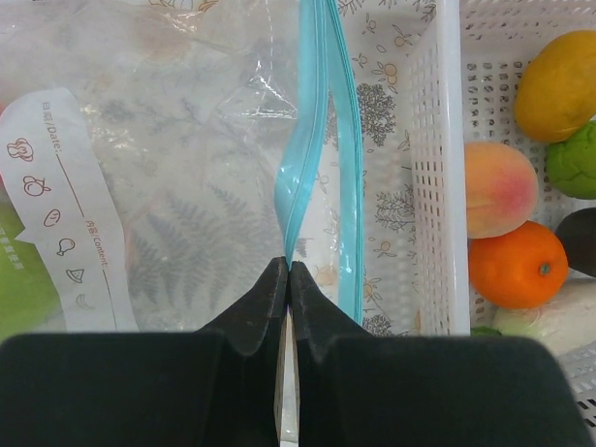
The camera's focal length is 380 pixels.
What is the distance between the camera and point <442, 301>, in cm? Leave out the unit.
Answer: 25.6
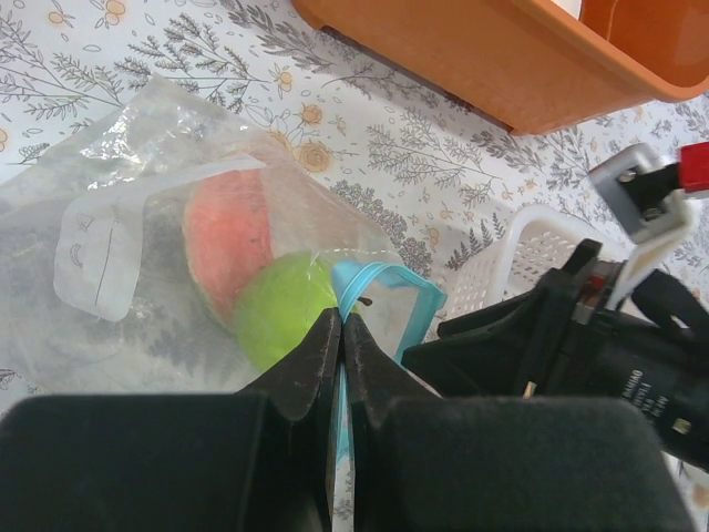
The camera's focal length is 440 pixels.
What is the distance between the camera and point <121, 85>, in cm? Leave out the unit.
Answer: 32.9
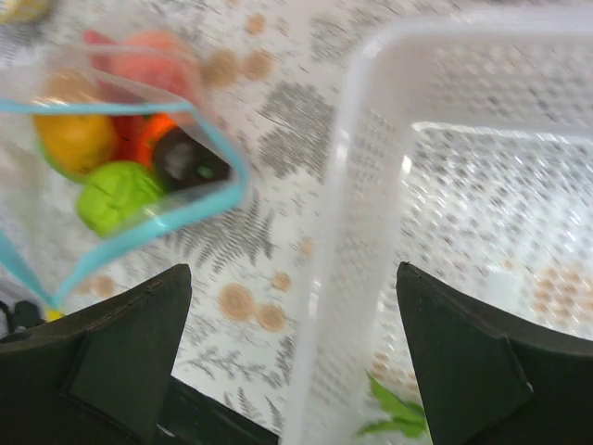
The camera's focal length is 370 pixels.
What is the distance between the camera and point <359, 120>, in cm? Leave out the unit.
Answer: 23.5
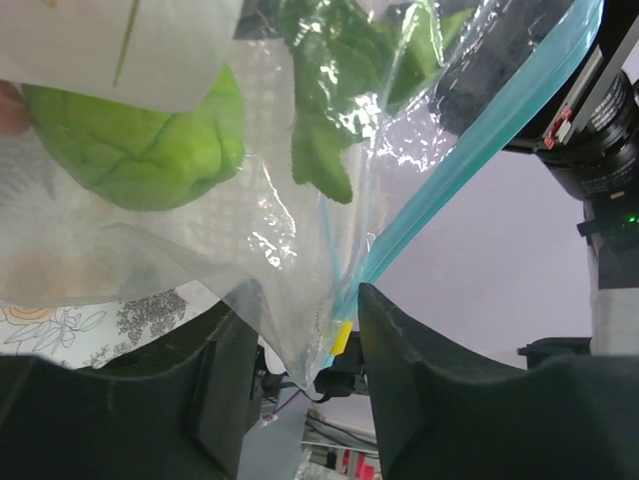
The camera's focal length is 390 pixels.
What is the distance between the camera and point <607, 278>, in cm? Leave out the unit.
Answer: 29.2
